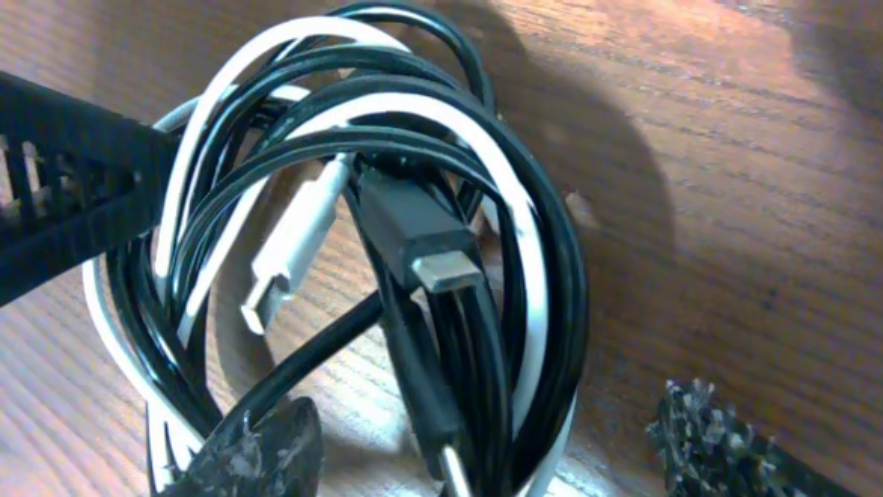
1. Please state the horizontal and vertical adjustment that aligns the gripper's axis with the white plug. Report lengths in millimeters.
Adjust 35 millimetres left and 35 millimetres up.
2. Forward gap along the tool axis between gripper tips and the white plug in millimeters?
Approx. 7 millimetres.
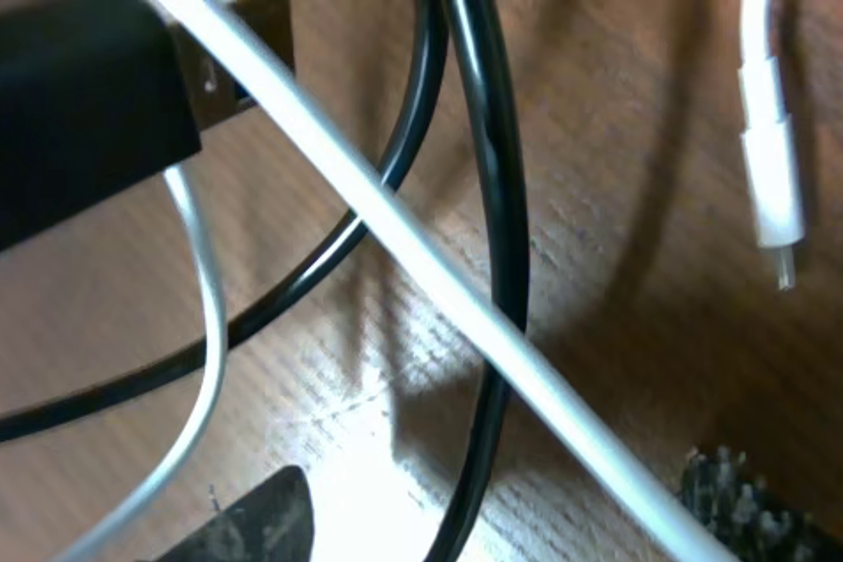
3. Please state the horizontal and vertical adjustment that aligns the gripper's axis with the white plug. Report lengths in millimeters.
Adjust 41 millimetres right and 60 millimetres up.
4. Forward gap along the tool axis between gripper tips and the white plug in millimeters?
Approx. 15 millimetres.
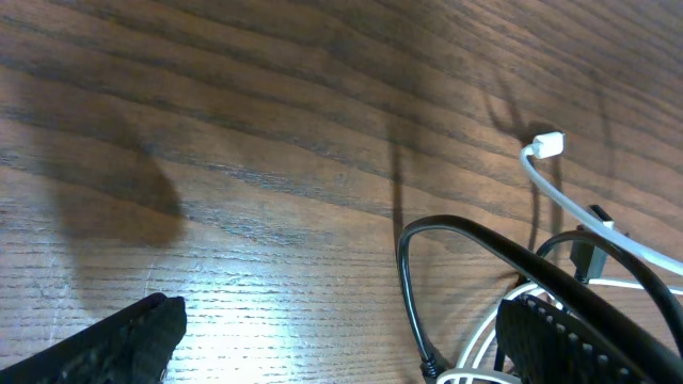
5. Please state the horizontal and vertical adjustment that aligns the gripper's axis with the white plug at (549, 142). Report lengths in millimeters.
Adjust 93 millimetres right and 24 millimetres up.
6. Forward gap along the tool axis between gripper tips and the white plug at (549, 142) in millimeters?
Approx. 79 millimetres.
